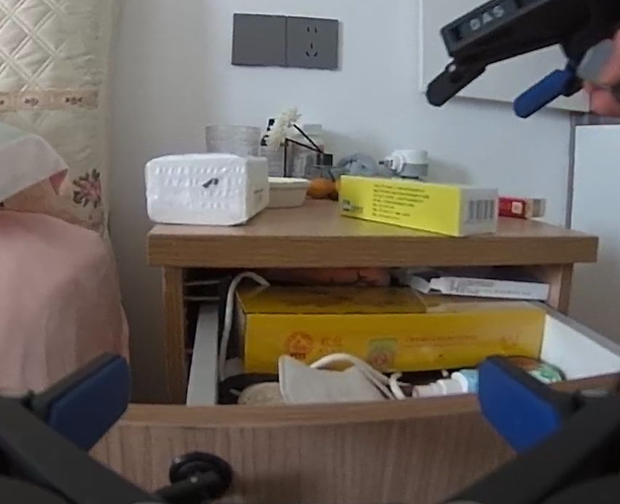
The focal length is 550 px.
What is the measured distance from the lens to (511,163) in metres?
0.928

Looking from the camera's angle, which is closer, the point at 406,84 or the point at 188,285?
the point at 188,285

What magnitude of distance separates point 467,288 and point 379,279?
0.089 meters

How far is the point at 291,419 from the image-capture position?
189 millimetres

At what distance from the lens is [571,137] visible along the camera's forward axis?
0.939 metres

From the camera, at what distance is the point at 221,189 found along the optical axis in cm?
44.1

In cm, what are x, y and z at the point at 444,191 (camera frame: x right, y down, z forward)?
(11.0, -4.9, 43.2)

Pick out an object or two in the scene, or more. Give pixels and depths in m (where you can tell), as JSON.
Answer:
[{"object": "small white bottle", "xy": [442, 388]}, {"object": "open drawer", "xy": [387, 441], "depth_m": 0.194}, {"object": "white face mask", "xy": [322, 379], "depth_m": 0.359}]

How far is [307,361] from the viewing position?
408 millimetres

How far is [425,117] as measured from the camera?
0.884 meters

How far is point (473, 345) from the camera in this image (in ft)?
1.462

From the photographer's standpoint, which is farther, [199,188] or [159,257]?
[199,188]

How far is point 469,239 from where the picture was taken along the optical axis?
43.2cm

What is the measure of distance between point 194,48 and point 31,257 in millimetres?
486

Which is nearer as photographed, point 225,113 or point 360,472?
point 360,472

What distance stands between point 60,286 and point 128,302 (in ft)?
1.313

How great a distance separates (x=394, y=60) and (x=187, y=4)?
1.162 feet

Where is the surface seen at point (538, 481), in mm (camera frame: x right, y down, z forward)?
(33, 33, 67)
